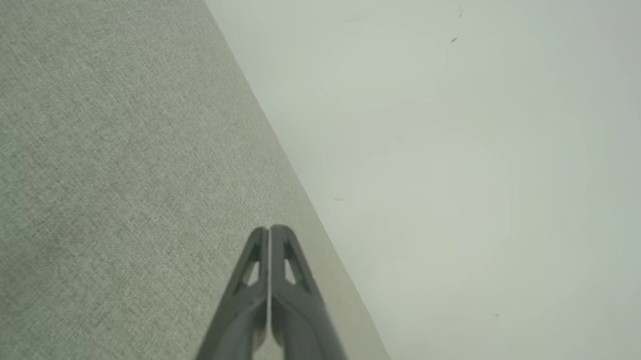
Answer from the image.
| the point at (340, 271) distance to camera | 51.9cm |
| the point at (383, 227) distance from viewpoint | 71.8cm |
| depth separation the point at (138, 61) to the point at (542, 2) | 31.8cm |
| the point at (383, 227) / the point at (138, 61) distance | 55.7cm |
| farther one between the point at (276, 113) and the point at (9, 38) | The point at (276, 113) |
